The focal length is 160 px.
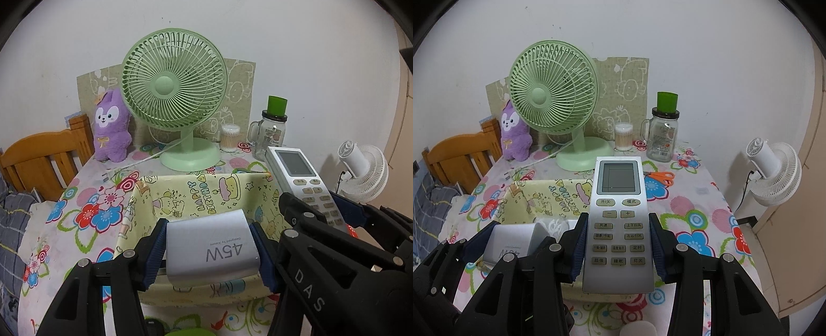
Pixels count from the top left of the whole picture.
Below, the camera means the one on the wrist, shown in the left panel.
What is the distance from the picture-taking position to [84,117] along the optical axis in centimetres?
42.8

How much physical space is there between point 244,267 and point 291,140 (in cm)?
62.4

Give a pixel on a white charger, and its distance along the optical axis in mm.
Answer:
(209, 250), 89 mm

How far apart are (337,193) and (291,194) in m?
0.684

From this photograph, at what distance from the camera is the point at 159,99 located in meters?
0.278

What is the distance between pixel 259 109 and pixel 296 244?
53.5 centimetres

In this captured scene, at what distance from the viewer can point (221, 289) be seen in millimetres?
102

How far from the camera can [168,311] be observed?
0.478ft

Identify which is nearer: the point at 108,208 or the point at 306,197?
the point at 306,197

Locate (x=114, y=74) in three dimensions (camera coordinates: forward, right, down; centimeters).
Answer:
(40.1, -28.8, -30.2)

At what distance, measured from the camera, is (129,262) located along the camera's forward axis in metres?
0.064

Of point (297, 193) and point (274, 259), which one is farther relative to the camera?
point (297, 193)

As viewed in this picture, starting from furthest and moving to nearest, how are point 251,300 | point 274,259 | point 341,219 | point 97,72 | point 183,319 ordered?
1. point 97,72
2. point 251,300
3. point 183,319
4. point 341,219
5. point 274,259

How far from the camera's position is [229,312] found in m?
0.148

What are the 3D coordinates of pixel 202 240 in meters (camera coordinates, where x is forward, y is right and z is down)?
(0.096, -0.002, 0.045)

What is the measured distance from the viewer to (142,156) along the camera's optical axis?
18.44 inches

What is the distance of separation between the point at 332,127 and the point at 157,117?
0.718 metres

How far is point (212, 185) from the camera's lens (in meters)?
0.234
